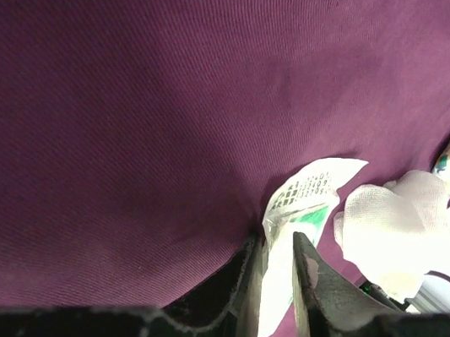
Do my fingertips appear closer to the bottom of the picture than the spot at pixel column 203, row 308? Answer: No.
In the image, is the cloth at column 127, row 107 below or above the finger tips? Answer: The cloth at column 127, row 107 appears above the finger tips in the image.
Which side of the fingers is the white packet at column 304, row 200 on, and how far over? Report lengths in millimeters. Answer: I need to move sideways to line up with the white packet at column 304, row 200, and the move is 12 mm right.
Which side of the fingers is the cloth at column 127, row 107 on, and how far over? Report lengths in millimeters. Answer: I need to move sideways to line up with the cloth at column 127, row 107, and the move is 26 mm left.
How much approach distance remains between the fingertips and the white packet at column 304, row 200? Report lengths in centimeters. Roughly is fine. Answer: Depth-wise, along the approach, the white packet at column 304, row 200 lies in front of the fingers by 1 cm.
